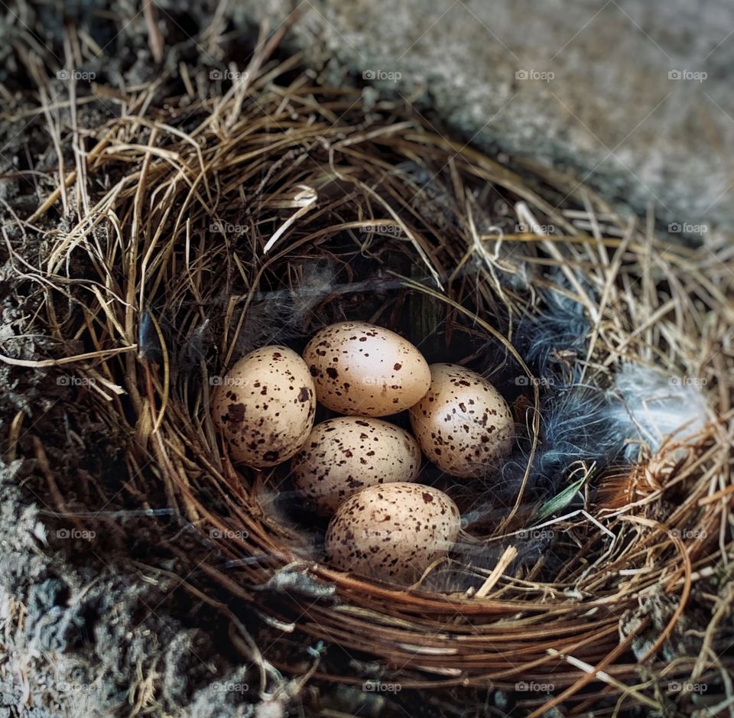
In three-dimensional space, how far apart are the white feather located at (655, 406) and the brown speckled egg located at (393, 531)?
4.1 centimetres
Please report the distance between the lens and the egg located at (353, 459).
15.4 centimetres
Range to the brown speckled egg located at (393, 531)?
14.6 centimetres
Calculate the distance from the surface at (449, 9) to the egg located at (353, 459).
6.7 centimetres
